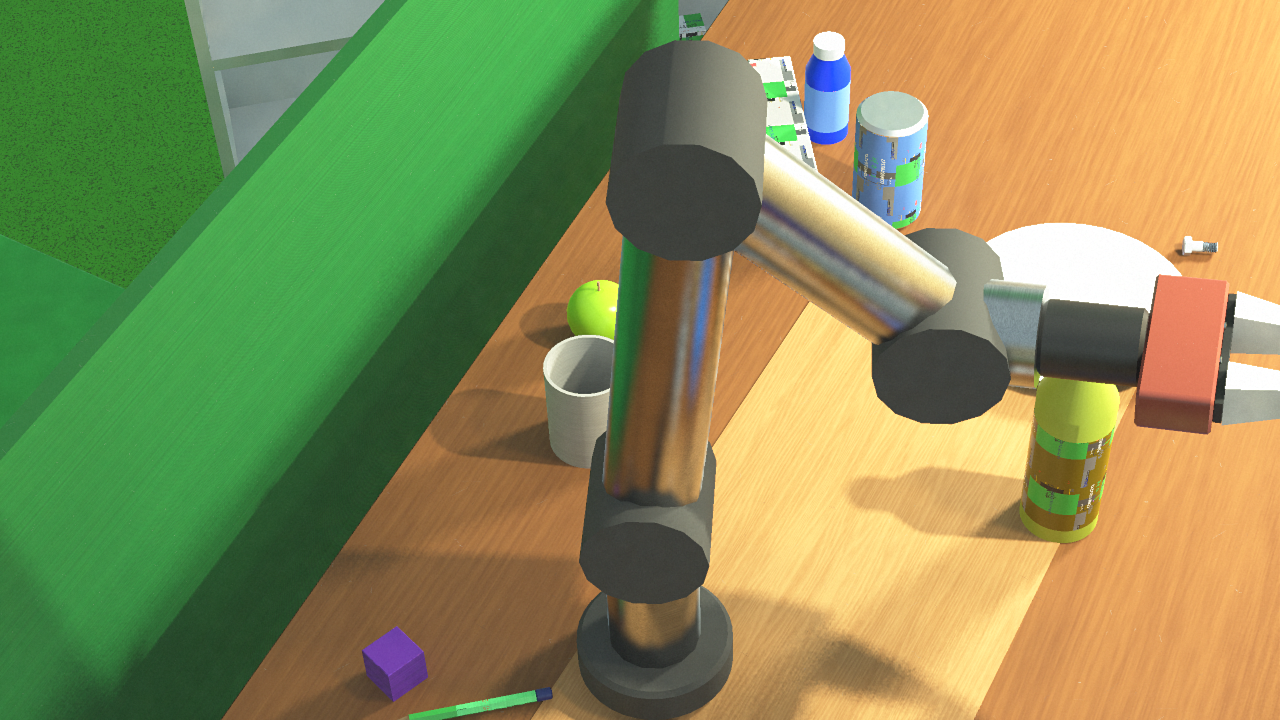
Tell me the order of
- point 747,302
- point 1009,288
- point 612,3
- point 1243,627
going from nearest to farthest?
point 1009,288 → point 1243,627 → point 747,302 → point 612,3

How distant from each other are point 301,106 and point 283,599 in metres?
0.515

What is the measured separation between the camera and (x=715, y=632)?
1608 millimetres

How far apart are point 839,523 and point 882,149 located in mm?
381

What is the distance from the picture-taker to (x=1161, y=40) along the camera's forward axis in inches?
85.86

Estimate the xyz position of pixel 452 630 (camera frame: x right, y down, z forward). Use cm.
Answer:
(-15.0, 21.6, 166.3)

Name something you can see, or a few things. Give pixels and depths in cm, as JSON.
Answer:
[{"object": "bottle", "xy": [827, 90], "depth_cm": 203.0}, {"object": "bolt", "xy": [1197, 246], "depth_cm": 193.8}]

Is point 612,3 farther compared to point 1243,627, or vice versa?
point 612,3

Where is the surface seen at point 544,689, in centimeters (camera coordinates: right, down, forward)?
(-7.4, 25.4, 160.6)

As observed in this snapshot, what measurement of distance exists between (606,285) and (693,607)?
1.312 feet

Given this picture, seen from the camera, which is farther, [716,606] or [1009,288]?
[716,606]

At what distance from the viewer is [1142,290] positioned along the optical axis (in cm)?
190.0

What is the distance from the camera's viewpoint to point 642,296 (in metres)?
1.317

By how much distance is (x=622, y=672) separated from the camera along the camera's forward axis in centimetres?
158.4

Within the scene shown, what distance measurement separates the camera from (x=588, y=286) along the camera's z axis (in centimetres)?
186.3

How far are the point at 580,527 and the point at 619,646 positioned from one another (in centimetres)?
17.2

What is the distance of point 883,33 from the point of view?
7.235ft

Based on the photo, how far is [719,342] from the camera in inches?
53.98
